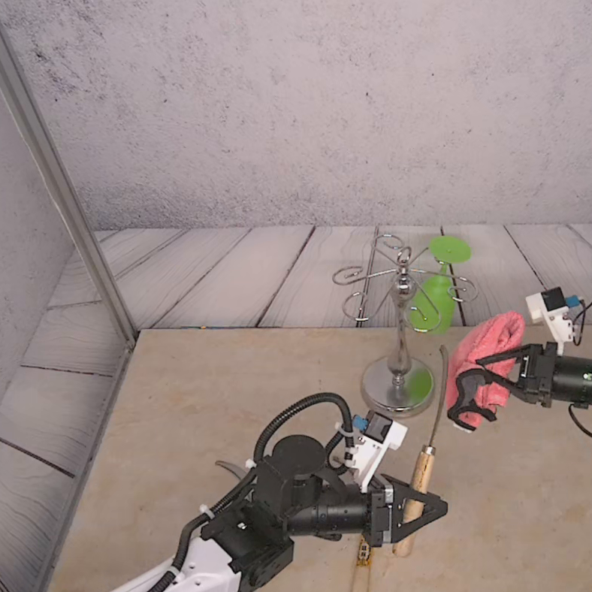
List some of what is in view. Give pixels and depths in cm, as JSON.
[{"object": "chrome glass holder stand", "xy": [400, 382], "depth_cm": 111.4}, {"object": "green plastic goblet", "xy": [437, 294], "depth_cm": 100.7}]
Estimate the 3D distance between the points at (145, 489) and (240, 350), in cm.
35.3
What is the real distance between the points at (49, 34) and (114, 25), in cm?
9.7
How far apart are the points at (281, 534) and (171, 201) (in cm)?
70.6
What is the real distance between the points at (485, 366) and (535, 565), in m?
0.37
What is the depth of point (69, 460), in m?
1.04
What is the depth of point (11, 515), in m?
0.87
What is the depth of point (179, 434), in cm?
107.3
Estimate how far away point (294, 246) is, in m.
1.11
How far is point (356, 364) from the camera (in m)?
1.17
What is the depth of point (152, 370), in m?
1.19
